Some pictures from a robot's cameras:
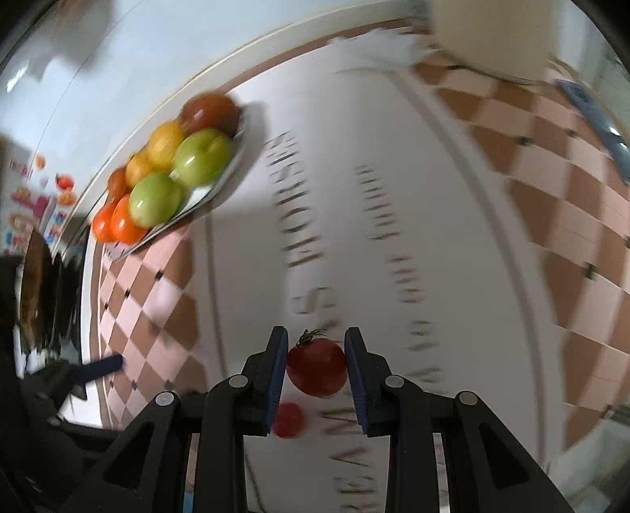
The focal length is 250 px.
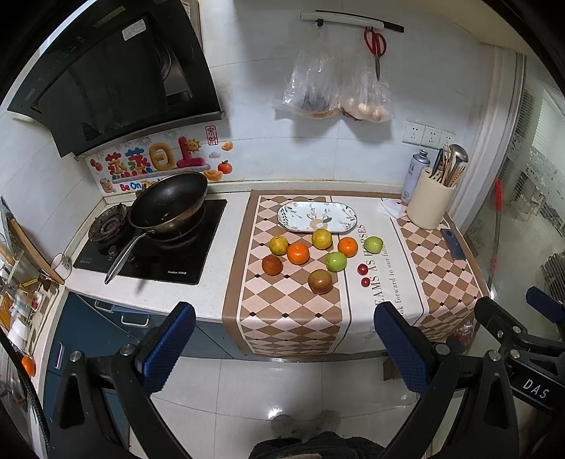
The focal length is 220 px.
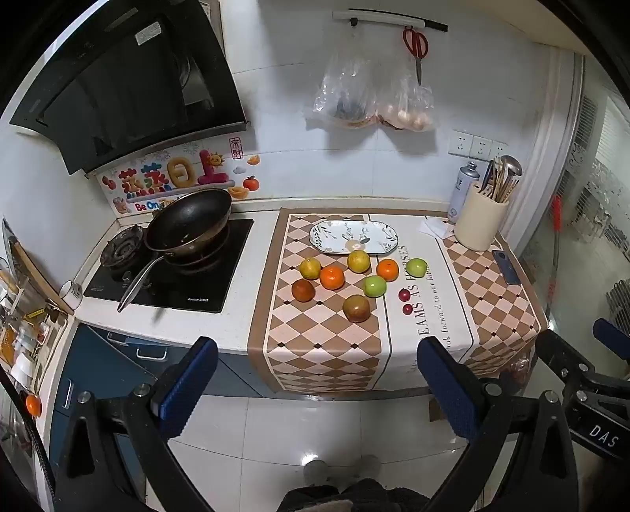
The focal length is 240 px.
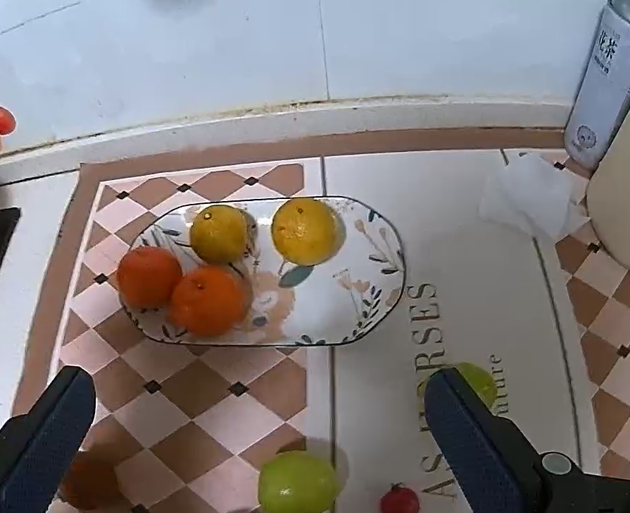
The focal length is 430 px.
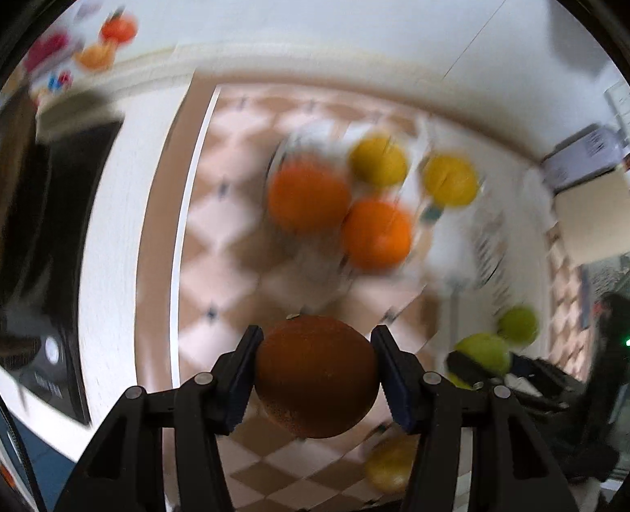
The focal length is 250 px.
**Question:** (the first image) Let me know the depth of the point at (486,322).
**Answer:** 12.3 centimetres.

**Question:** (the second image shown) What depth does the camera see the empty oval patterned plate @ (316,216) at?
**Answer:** 76.6 centimetres.

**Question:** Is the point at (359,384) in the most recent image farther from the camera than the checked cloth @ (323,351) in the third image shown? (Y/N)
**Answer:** N.

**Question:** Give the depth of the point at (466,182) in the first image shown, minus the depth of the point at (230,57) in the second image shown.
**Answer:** -34.9 centimetres.

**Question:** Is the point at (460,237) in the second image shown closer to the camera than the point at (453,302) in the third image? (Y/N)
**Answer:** N.

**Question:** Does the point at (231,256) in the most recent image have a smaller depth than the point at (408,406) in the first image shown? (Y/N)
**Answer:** N.

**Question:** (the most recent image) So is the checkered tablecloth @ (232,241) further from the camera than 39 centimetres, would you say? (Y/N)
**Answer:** N.

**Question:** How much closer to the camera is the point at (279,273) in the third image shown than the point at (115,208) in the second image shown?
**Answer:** 11.5 centimetres.

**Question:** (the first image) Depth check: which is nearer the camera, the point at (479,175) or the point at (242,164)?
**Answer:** The point at (479,175).

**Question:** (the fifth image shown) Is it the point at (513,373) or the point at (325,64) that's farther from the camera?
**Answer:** The point at (325,64).

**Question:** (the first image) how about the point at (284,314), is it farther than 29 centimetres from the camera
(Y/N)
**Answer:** N.

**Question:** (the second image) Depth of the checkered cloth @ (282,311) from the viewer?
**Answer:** 53.2 centimetres.

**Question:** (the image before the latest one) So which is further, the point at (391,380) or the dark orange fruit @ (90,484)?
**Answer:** The point at (391,380).

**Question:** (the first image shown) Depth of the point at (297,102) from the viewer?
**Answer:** 23.7 centimetres.

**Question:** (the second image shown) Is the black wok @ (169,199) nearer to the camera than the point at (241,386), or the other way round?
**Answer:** The black wok @ (169,199).

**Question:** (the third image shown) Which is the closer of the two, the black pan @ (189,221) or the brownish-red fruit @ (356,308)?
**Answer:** The brownish-red fruit.

